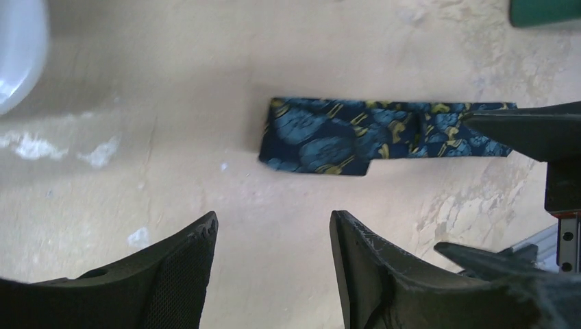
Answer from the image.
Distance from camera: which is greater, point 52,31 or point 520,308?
point 52,31
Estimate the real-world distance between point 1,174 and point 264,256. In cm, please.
20.1 cm
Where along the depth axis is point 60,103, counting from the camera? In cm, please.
18.8 cm
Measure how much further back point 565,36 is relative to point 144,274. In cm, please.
39.0 cm
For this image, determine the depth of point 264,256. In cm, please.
28.3 cm
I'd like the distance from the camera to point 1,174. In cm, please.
18.1 cm
